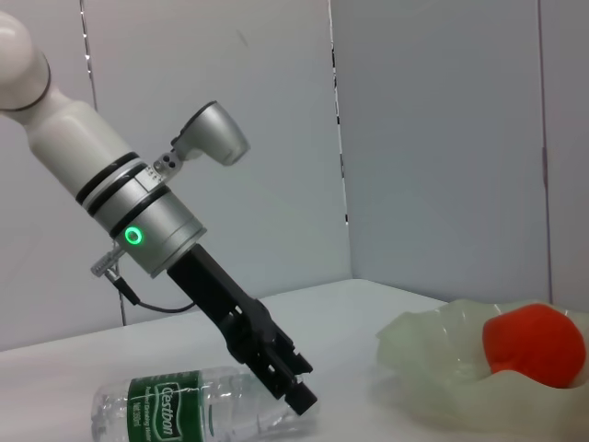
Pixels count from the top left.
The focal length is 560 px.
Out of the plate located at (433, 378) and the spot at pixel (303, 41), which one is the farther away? the spot at pixel (303, 41)
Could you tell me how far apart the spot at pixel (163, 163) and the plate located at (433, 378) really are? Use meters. Straight line: 0.292m.
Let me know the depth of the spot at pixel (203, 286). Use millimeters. Its depth is about 443mm.
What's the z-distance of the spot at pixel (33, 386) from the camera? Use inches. It's roughly 25.4in from the lens.
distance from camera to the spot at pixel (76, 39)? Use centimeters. That's 79.4cm.
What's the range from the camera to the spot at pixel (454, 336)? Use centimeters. 57.1cm from the camera.
